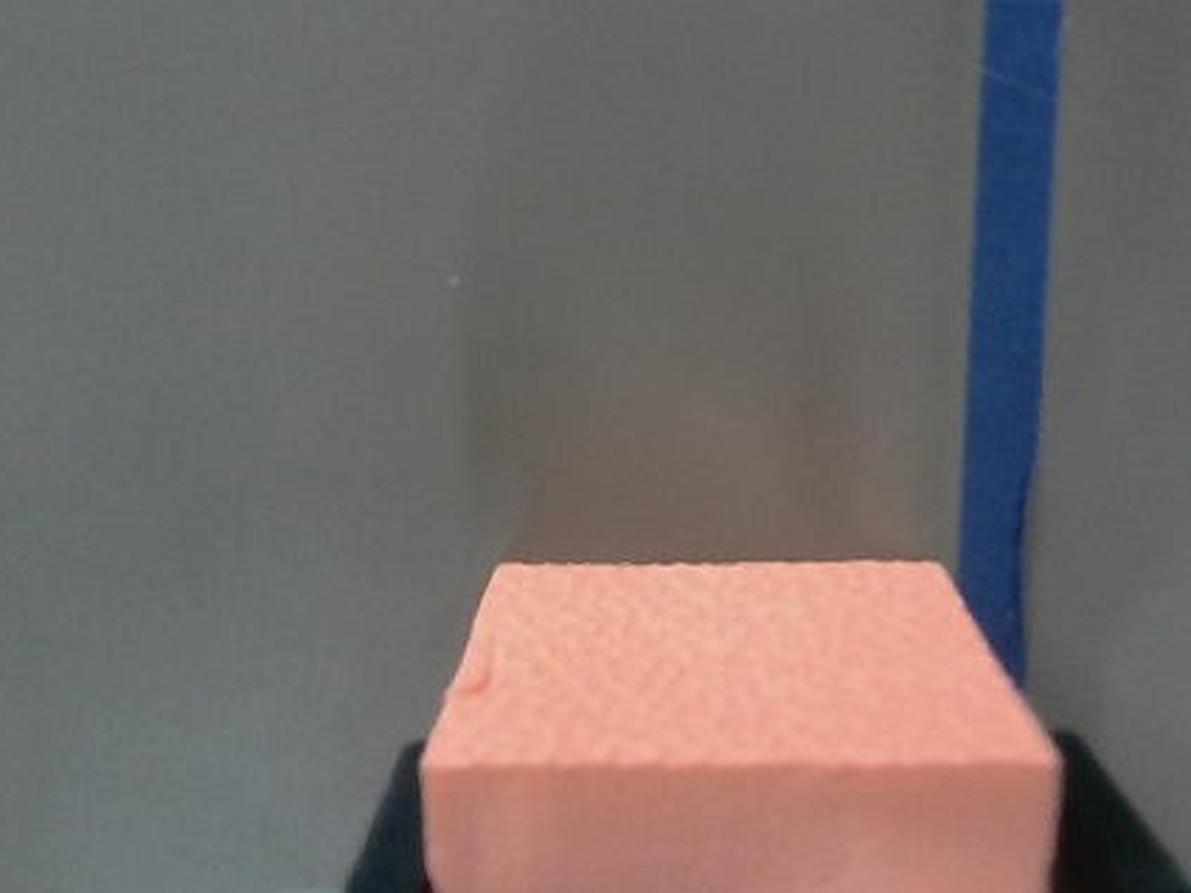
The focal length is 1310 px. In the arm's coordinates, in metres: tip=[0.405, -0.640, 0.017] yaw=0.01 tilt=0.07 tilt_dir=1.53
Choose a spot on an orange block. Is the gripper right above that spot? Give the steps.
Orange block: at (720, 782)
Where the gripper would land: (737, 799)
Offset right in the image ≈ -0.004 m
Offset up in the image ≈ 0.020 m
Image right, in the arm's axes = (cos(yaw), sin(yaw)) = (cos(0.01), sin(0.01)) = (1.000, 0.010)
Image up, in the arm's axes = (-sin(yaw), cos(yaw)) = (-0.010, 1.000)
Move = offset right × image right + offset up × image up = -0.004 × (1.000, 0.010) + 0.020 × (-0.010, 1.000) = (-0.004, 0.020) m
Goal = tip + move = (0.405, -0.640) + (-0.004, 0.020) = (0.401, -0.620) m
Length of the move = √((-0.004)² + 0.020²) = 0.02040 m
Lined up (within 0.02 m)? 0.02040 ≥ 0.02, so no
